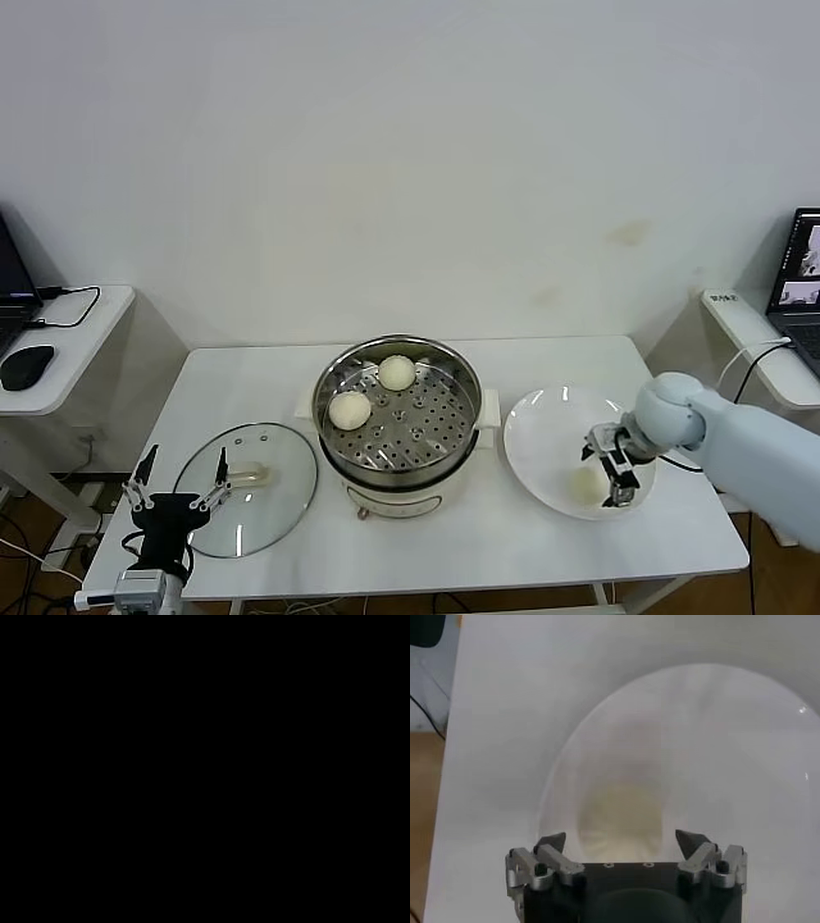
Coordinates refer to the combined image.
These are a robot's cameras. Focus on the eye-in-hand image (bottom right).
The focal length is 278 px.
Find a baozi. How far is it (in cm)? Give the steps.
Position in the image: (620, 817)
Opposite edges: (578, 821), (661, 821)
Span in the image = 661 − 578 = 83 px
Real span ≈ 7.9 cm
Depth = focal length × real span / span in the image = 278 × 7.9 / 83 = 26.5 cm
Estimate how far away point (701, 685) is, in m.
0.25
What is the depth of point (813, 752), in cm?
27.2
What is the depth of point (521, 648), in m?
0.24
